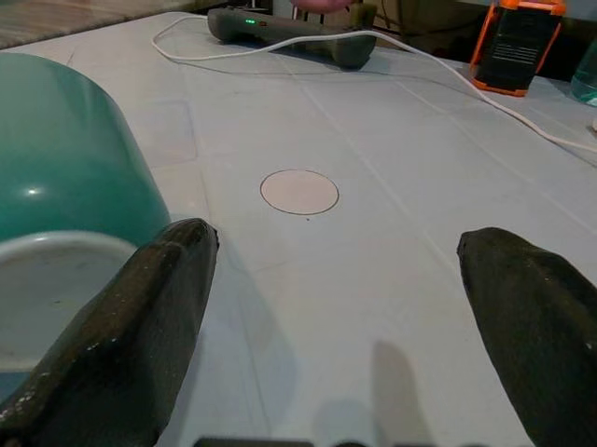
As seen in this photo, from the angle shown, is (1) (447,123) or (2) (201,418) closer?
(2) (201,418)

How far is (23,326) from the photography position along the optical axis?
0.091 metres

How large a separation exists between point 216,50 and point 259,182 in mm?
274

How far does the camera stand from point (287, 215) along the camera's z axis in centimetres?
20.8

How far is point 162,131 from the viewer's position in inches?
10.55

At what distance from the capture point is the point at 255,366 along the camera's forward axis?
13.9cm

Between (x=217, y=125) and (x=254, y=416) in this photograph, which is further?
(x=217, y=125)

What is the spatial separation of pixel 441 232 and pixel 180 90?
0.253 meters

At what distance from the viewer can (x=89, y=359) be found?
2.11 inches

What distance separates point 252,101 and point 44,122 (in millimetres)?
234

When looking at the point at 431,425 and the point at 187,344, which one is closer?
the point at 187,344

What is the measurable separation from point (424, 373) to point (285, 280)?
2.73 inches

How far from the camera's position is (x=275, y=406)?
0.420 ft

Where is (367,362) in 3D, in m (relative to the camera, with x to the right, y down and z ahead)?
(0.027, 0.056, 0.145)

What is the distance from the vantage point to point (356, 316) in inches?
6.32

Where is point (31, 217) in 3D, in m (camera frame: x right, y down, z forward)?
(-0.063, -0.001, 0.087)

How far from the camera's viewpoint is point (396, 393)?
5.36 inches

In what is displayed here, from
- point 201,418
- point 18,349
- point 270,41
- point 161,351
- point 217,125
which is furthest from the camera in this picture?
point 270,41

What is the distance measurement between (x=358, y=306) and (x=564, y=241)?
5.53 inches

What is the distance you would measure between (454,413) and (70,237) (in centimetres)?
13.5

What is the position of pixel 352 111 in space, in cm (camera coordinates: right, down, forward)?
(4.8, -9.7, 32.8)

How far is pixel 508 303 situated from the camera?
0.255 feet

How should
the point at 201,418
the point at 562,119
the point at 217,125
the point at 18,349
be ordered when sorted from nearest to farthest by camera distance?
the point at 18,349
the point at 201,418
the point at 217,125
the point at 562,119
